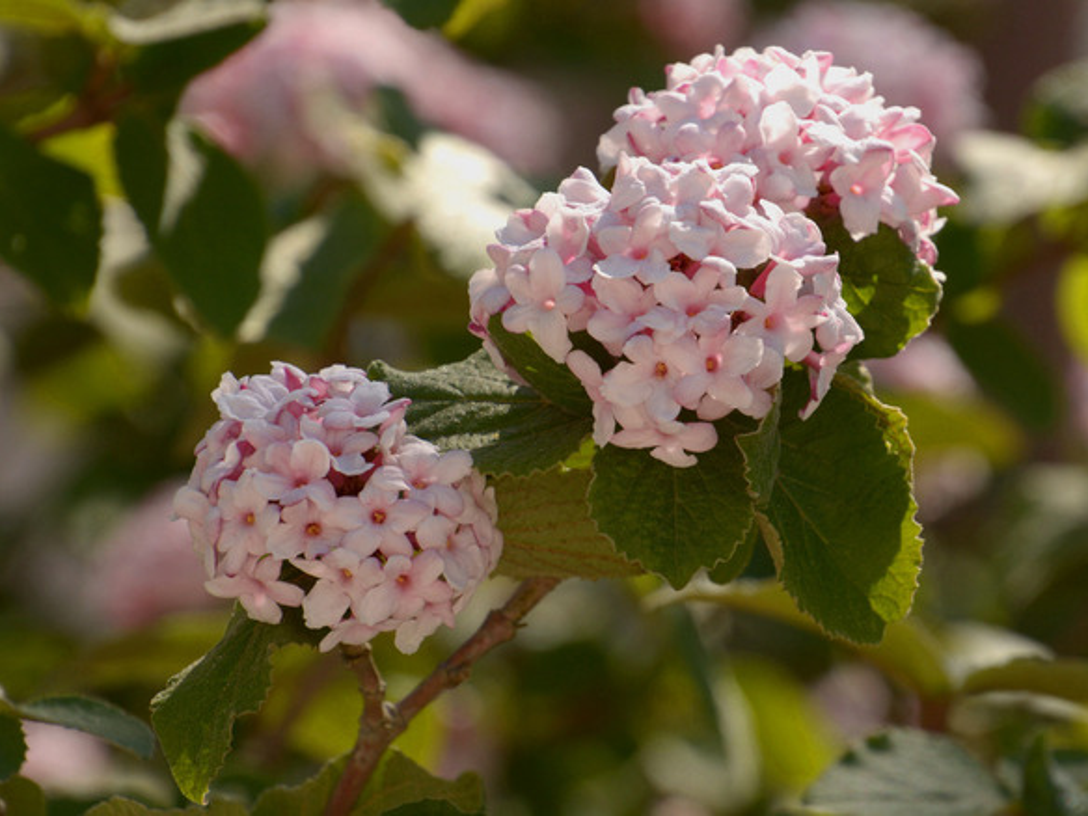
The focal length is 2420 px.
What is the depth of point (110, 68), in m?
0.65
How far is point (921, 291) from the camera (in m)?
0.48
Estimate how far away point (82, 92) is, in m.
0.65
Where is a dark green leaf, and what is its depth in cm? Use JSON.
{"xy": [844, 511], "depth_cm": 47.9}
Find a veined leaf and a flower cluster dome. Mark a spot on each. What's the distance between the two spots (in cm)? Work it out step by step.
Veined leaf: pixel (487, 416), depth: about 47.5 cm
Flower cluster dome: pixel (712, 244), depth: about 44.5 cm
Difference across the image: about 5.4 cm
Depth difference = 47.5 - 44.5 = 3.0 cm
Straight-line distance = sqrt(difference across the image^2 + depth difference^2) = sqrt(5.4^2 + 3.0^2) = 6.2 cm
